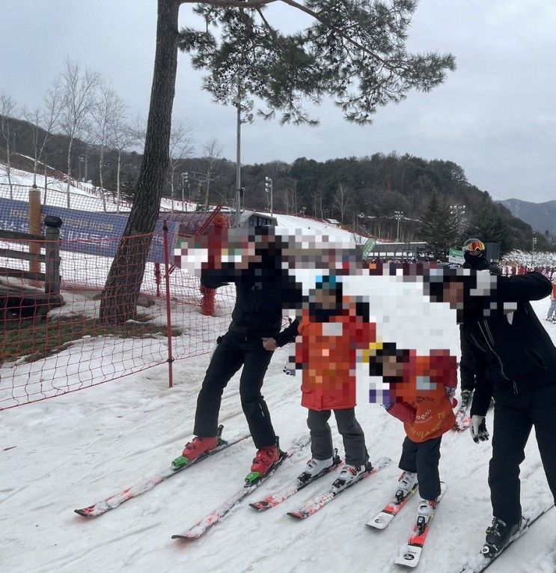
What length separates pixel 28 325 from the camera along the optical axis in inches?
285

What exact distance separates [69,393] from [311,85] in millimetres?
7013

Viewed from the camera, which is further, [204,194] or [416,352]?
[204,194]

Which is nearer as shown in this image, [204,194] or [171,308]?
[171,308]

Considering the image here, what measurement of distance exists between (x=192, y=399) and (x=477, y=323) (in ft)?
11.2

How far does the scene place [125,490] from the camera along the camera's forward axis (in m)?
3.19

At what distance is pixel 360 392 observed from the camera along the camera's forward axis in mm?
3008

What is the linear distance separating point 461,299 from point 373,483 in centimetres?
165

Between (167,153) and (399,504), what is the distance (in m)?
6.53

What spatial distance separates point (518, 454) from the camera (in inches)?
98.0

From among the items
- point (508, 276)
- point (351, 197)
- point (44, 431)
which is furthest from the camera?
point (351, 197)

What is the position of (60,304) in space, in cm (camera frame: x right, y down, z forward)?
(-353, 29, 775)

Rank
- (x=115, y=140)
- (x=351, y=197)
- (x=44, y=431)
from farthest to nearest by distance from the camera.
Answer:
(x=351, y=197)
(x=115, y=140)
(x=44, y=431)

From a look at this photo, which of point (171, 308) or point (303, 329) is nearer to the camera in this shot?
point (303, 329)

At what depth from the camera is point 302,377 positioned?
320 centimetres

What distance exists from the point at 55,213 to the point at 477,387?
30.1 feet

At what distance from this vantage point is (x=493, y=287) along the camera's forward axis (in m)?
2.28

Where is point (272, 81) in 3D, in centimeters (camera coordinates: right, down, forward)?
(-10, -379, 884)

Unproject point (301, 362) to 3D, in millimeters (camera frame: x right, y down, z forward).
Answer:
(153, 498, 3148)

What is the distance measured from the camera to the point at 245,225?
3.28 m

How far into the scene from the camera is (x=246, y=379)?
3357 millimetres

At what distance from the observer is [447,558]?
250cm

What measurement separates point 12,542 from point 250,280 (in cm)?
207
